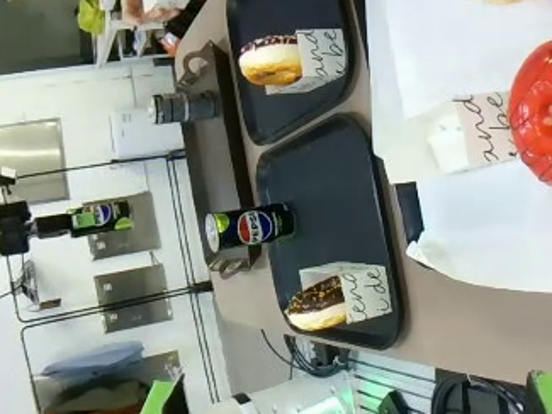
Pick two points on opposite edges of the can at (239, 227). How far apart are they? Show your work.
True size ≈ 12.3 cm
Edges: (205, 233), (294, 219)
Size in the image = √((294 - 205)² + (233 - 219)²) = 90 px
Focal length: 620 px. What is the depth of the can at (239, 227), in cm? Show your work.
Depth = focal length × true size / size in the image = 620 × 12.3 / 90 = 84.7 cm
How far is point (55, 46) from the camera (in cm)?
340.8
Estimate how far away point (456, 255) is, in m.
0.492
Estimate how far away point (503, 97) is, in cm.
42.2
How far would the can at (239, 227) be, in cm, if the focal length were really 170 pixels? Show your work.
Depth = focal length × true size / size in the image = 170 × 12.3 / 90 = 23.2 cm
